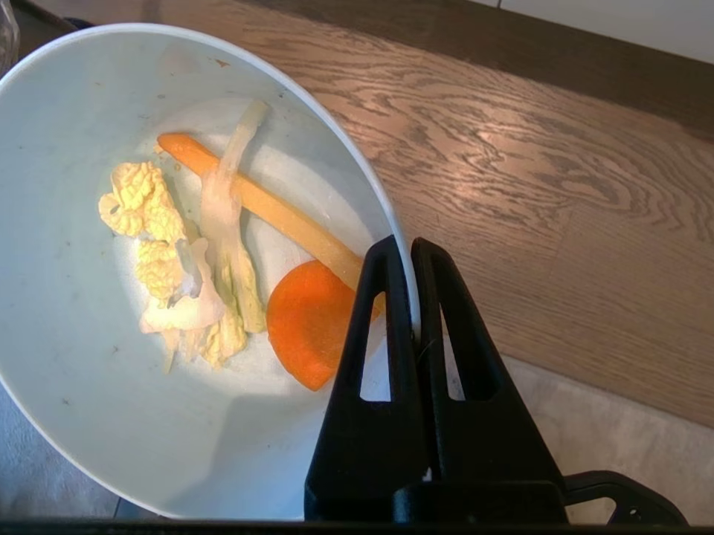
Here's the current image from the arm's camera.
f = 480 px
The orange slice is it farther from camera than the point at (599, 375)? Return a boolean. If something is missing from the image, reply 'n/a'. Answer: false
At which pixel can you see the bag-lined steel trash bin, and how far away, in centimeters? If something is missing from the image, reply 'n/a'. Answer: n/a
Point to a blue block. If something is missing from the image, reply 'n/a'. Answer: n/a
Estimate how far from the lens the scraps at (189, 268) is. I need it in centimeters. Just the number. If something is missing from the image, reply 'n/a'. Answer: 15.2
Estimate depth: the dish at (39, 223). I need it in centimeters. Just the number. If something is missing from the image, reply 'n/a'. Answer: 13.8
